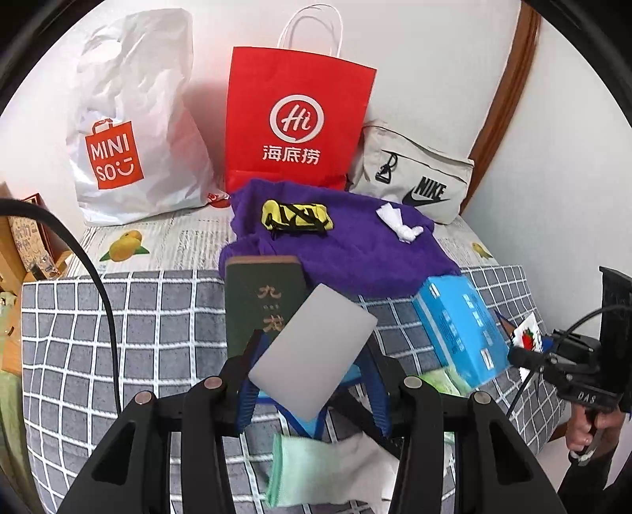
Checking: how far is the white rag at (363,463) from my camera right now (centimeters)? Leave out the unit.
16.7

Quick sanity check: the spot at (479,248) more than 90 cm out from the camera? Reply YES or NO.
NO.

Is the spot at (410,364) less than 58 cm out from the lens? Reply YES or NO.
YES.

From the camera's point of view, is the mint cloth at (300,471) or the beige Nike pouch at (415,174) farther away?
beige Nike pouch

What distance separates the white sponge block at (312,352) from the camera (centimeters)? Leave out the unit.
8.6

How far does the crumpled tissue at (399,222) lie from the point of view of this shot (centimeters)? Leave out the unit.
42.6

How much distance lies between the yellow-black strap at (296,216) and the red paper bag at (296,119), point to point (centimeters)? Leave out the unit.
16.1

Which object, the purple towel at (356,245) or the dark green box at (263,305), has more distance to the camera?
purple towel

